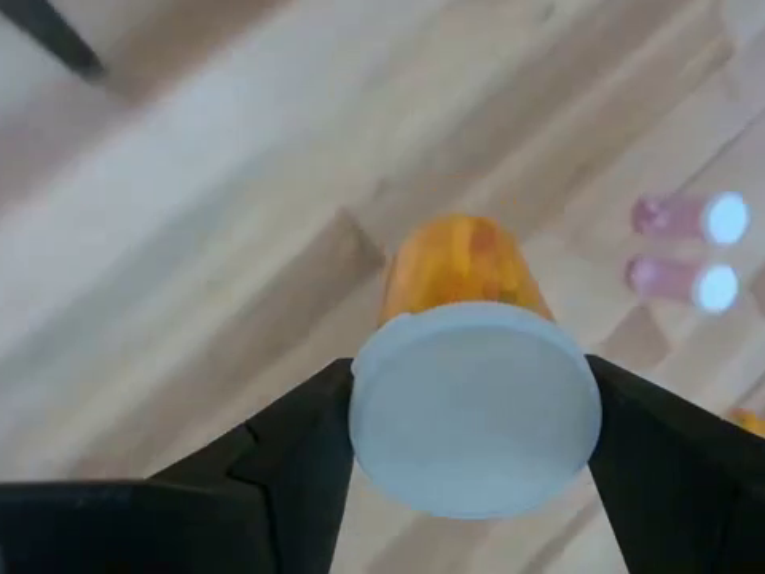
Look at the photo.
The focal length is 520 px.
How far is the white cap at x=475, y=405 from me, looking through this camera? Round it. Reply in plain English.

The white cap at x=475, y=405 appears at a camera distance of 9 cm.

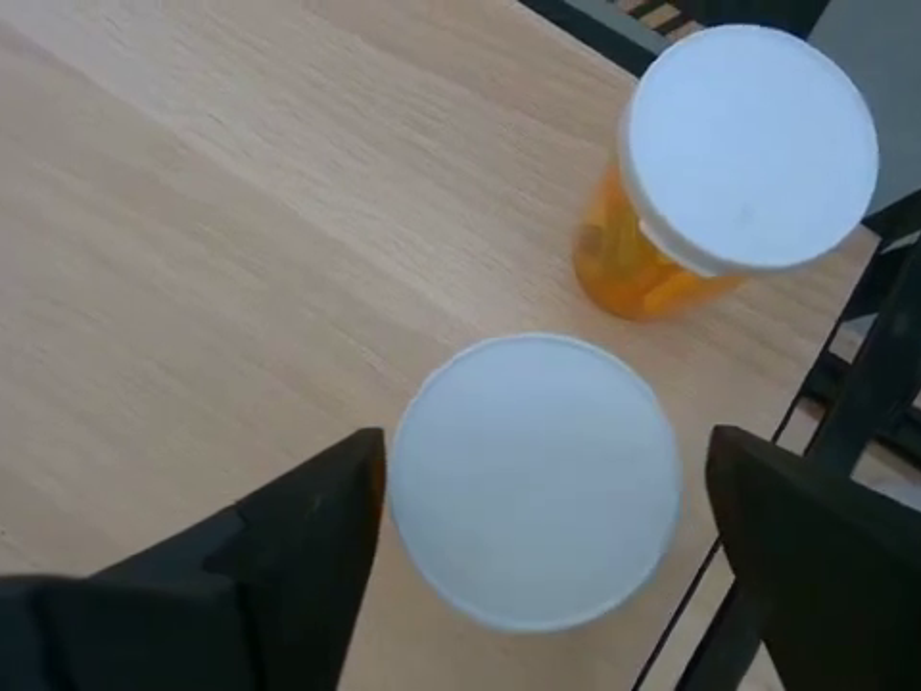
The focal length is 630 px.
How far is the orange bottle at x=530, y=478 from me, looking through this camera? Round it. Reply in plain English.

The orange bottle at x=530, y=478 appears at a camera distance of 9 cm.

